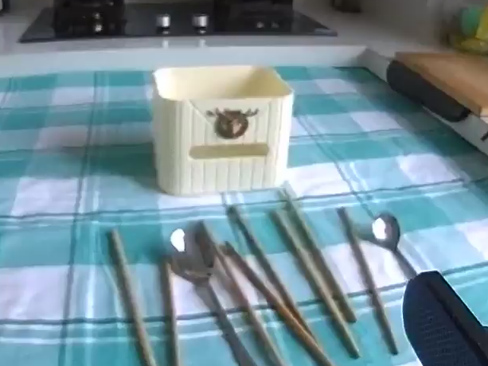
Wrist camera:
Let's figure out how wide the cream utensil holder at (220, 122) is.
16.4cm
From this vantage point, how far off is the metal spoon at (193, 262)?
46.5cm
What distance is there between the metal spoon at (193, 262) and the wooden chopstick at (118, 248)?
8.4cm
